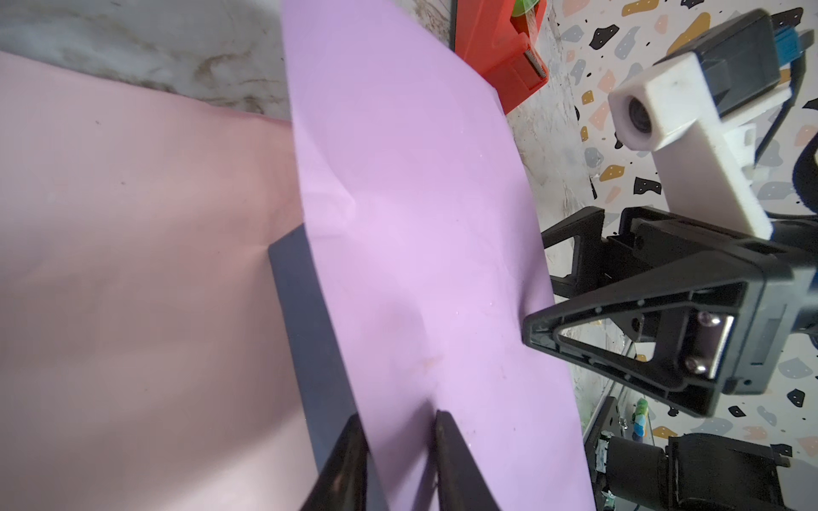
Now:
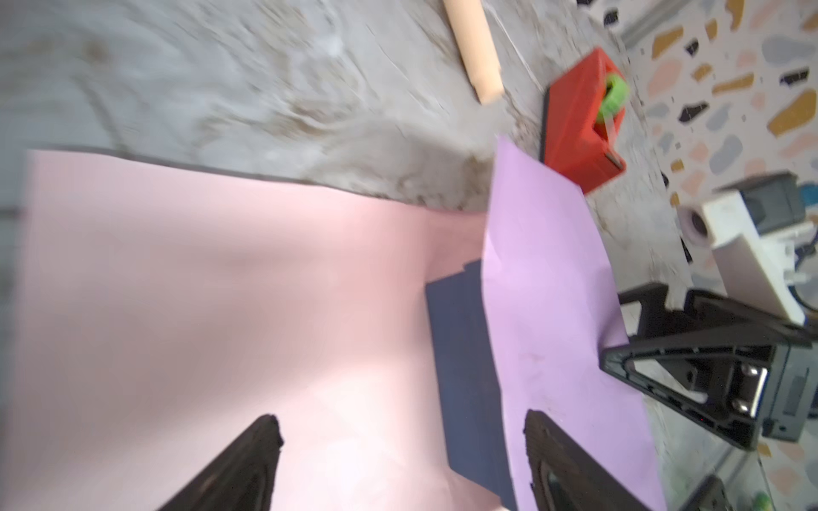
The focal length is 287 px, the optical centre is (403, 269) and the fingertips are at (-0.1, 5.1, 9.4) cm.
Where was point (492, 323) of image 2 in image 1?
[335, 312]
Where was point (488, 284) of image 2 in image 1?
[328, 243]
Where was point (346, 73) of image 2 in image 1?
out of view
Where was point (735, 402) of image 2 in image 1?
[690, 361]
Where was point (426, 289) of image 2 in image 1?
[269, 257]
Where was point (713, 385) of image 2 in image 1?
[662, 340]
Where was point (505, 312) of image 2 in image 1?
[364, 287]
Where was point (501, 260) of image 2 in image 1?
[352, 196]
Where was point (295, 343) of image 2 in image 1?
out of view
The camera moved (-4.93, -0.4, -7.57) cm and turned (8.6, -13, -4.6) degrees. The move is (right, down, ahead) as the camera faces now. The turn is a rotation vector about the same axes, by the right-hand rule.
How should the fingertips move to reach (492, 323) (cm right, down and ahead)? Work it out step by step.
Same point in image 1: (335, 312)
Lens distortion: small
With the camera's turn undone = (335, 312) rotated by (-8.6, 13, 4.6) degrees = (395, 353)
Shift in x = 395 - 492 = -97 px
Pixels from centre = 395 - 403 = -8 px
Depth = (focal length * move right - pixels from centre * move ahead) / shift = (287 * (-4.93) - (-8) * (-7.57)) / (-97) = (-1414.91 - 60.56) / (-97) = -1475.47 / (-97) = 15.2 cm
Right of the camera: about 4.7 cm
Down from the camera: about 2.7 cm
Offset = (right, down, depth) - fingertips = (4.7, 2.7, 15.2) - (-0.1, 5.1, 9.4) = (4.8, -2.4, 5.8) cm
Would closing now pinch that exact spot? no
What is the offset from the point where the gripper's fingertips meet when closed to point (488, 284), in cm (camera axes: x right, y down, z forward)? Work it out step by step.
Same point in image 1: (328, 243)
Lens distortion: small
With the camera's turn undone = (328, 243) rotated by (-8.6, 13, 4.6) degrees = (395, 283)
Shift in x = 395 - 488 = -93 px
Pixels from centre = 395 - 403 = -8 px
Depth = (focal length * move right - pixels from centre * move ahead) / shift = (287 * (-4.93) - (-8) * (-7.57)) / (-93) = (-1414.91 - 60.56) / (-93) = -1475.47 / (-93) = 15.9 cm
Right of the camera = (x - centre x) * depth / focal length = (488 - 403) * 15.9 / 287 = 4.7 cm
Down from the camera = (y - centre y) * depth / focal length = (284 - 269) * 15.9 / 287 = 0.8 cm
Offset = (right, down, depth) - fingertips = (4.7, 0.8, 15.9) - (-0.1, 5.1, 9.4) = (4.8, -4.3, 6.5) cm
Would closing now pinch that exact spot? no
